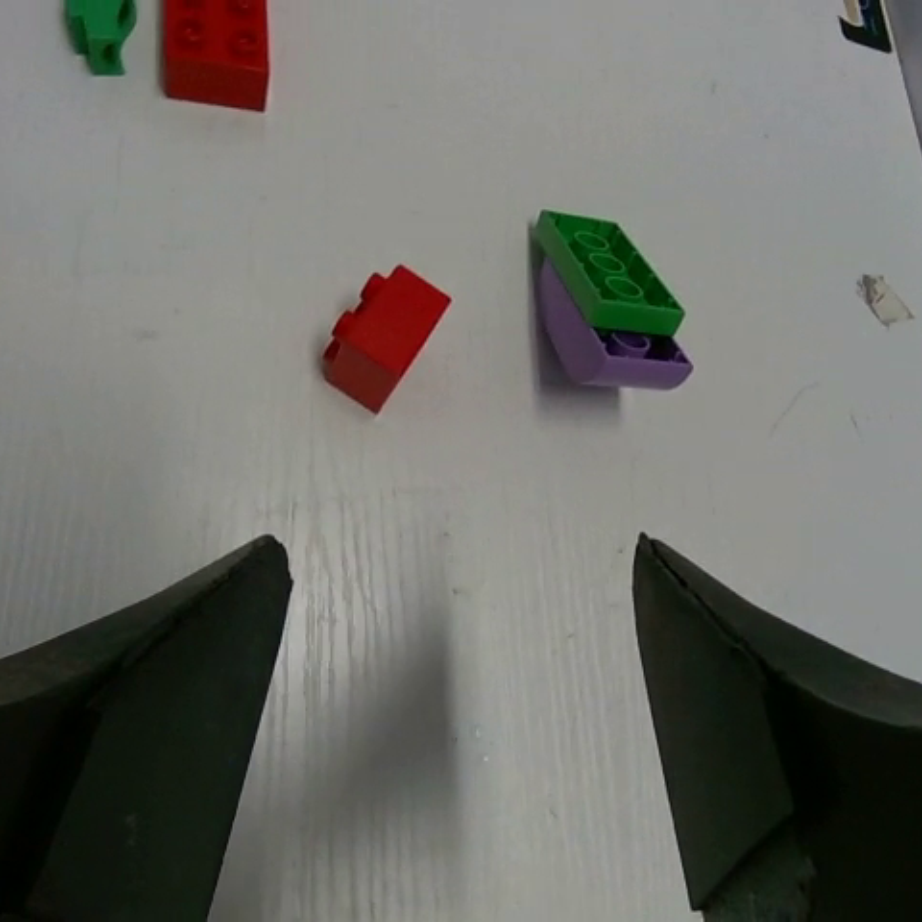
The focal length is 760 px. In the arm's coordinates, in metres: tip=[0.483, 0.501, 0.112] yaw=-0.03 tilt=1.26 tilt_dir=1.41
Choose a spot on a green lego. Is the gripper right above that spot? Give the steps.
Green lego: pixel (615, 289)
Spot straight below the gripper: (360, 615)
Gap right in the picture ≈ 0.069 m
Gap up in the picture ≈ 0.107 m
Picture right, in the arm's axes = (cos(yaw), sin(yaw)) = (cos(-0.03), sin(-0.03)) = (1.000, -0.030)
Picture up, in the arm's axes = (-sin(yaw), cos(yaw)) = (0.030, 1.000)
Move = gap right × picture right + gap up × picture up = 0.069 × (1.000, -0.030) + 0.107 × (0.030, 1.000) = (0.072, 0.105) m
Target = tip + move = (0.483, 0.501) + (0.072, 0.105) = (0.555, 0.606) m
Distance to move = √(0.072² + 0.105²) = 0.127 m
Lined up (within 0.02 m)? 0.127 ≥ 0.02, so no
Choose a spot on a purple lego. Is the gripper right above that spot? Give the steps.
Purple lego: pixel (598, 356)
Spot straight below the gripper: (360, 615)
Gap right in the picture ≈ 0.058 m
Gap up in the picture ≈ 0.078 m
Picture right, in the arm's axes = (cos(yaw), sin(yaw)) = (cos(-0.03), sin(-0.03)) = (1.000, -0.030)
Picture up, in the arm's axes = (-sin(yaw), cos(yaw)) = (0.030, 1.000)
Move = gap right × picture right + gap up × picture up = 0.058 × (1.000, -0.030) + 0.078 × (0.030, 1.000) = (0.060, 0.076) m
Target = tip + move = (0.483, 0.501) + (0.060, 0.076) = (0.543, 0.577) m
Distance to move = √(0.060² + 0.076²) = 0.097 m
Lined up (within 0.02 m)? 0.097 ≥ 0.02, so no
